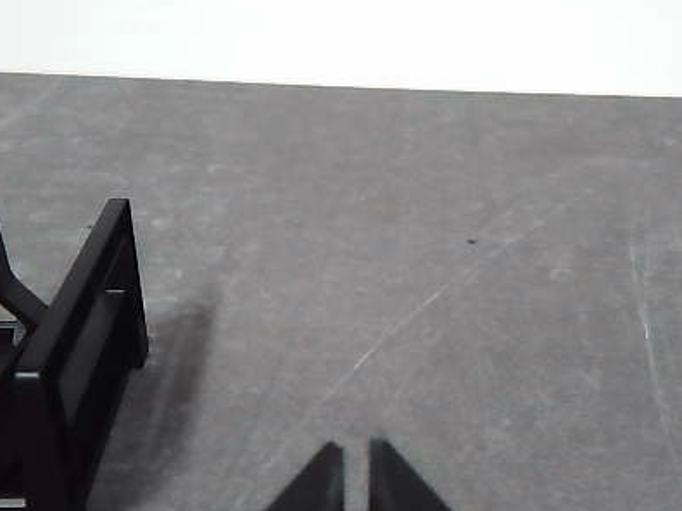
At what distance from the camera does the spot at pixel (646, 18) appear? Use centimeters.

67.2 cm

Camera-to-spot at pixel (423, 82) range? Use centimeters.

70.5 cm

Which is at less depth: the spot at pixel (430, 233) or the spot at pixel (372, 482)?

the spot at pixel (372, 482)

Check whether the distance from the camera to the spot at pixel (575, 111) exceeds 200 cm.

no

